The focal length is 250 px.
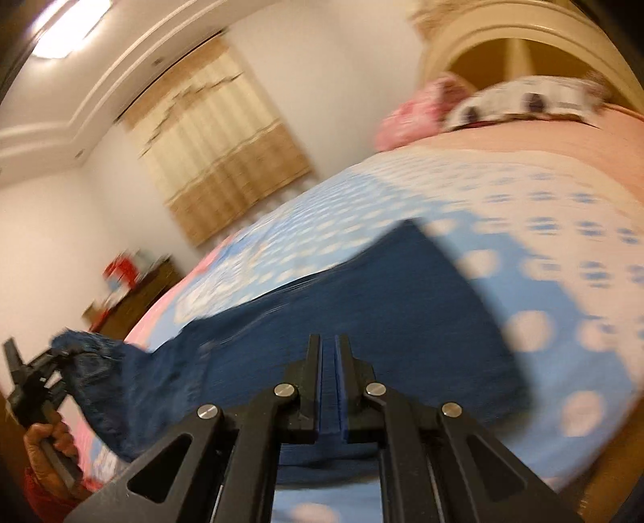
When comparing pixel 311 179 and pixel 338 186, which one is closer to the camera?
pixel 338 186

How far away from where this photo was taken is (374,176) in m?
0.67

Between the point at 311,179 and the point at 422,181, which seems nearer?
the point at 422,181

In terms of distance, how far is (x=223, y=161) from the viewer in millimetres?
2069

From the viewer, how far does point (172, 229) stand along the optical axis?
2.36 m

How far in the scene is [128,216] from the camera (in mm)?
2225

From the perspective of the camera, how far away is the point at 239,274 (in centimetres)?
55.6

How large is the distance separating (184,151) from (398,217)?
2.54 meters

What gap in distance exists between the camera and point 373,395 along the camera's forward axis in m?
0.07

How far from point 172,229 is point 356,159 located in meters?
2.10

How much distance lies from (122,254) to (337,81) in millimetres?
2919

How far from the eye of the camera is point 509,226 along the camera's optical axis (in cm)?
18.1

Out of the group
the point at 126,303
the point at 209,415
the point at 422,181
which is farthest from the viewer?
the point at 126,303

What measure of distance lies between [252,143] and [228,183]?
18.18 inches

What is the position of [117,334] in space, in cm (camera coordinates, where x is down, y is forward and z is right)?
(48.9, 152.1, -176.9)

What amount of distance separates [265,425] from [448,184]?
0.40 metres

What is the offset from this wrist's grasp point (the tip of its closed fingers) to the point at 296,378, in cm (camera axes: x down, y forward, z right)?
(0.3, -4.0, -1.2)

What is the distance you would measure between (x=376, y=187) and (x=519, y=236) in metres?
0.42

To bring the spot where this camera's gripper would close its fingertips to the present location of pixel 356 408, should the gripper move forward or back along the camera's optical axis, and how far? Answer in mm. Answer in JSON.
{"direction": "back", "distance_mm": 57}

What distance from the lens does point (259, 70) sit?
172.2 centimetres

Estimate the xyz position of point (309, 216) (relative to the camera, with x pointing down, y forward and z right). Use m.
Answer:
(-0.163, 0.648, -0.040)

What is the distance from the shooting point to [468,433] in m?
0.05

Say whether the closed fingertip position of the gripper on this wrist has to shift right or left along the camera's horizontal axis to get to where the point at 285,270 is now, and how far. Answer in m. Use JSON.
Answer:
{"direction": "left", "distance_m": 0.063}

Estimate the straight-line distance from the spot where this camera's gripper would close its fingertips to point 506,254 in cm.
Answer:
16.5

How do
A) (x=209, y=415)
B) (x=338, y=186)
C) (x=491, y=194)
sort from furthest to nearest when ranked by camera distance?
(x=338, y=186) > (x=491, y=194) > (x=209, y=415)

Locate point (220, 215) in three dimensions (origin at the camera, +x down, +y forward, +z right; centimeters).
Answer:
(-61.9, 229.1, -105.0)
